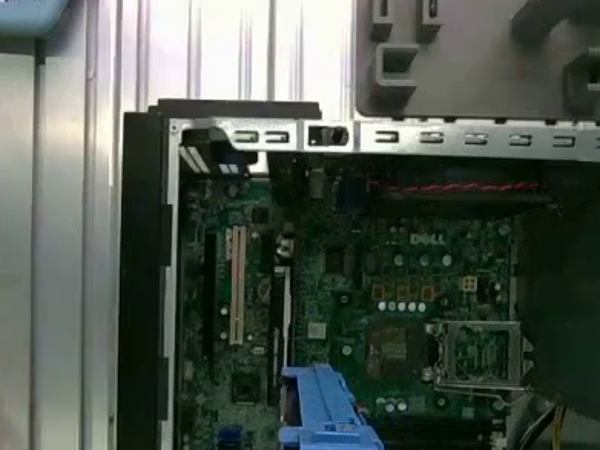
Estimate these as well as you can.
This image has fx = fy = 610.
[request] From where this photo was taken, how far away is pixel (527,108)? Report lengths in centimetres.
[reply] 48.2 centimetres.
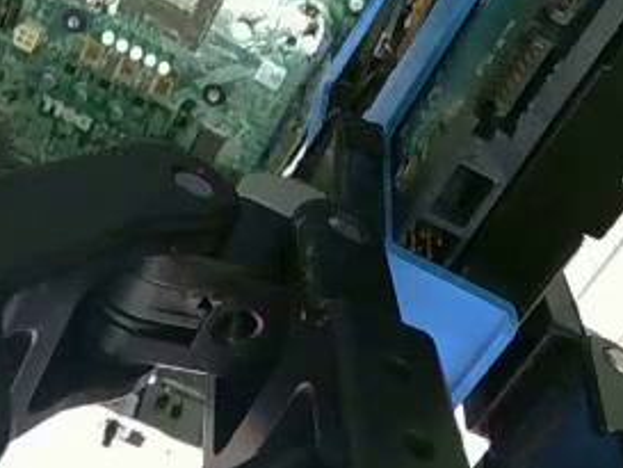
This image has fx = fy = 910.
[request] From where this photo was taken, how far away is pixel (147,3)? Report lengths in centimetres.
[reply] 43.9 centimetres.
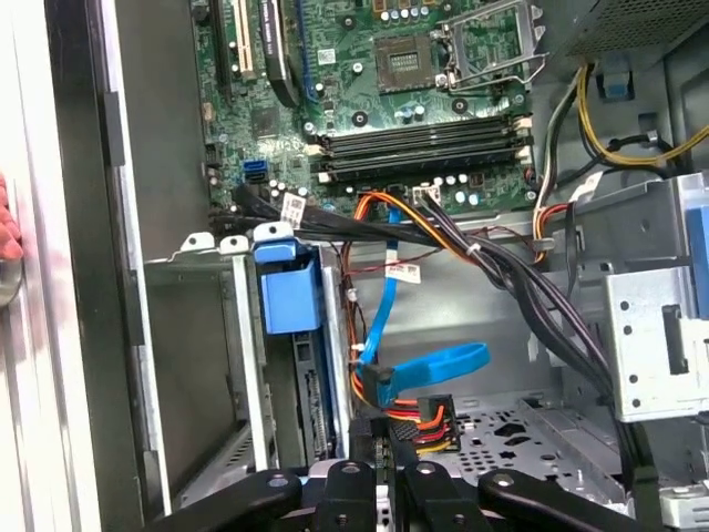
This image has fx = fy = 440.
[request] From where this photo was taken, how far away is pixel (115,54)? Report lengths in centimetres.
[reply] 18.6 centimetres.
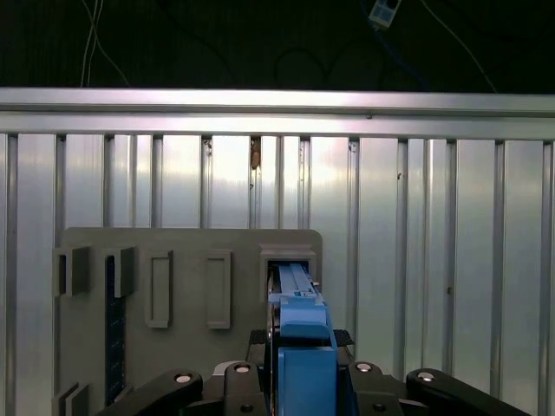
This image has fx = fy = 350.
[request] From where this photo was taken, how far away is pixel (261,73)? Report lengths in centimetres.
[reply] 111.3 centimetres.
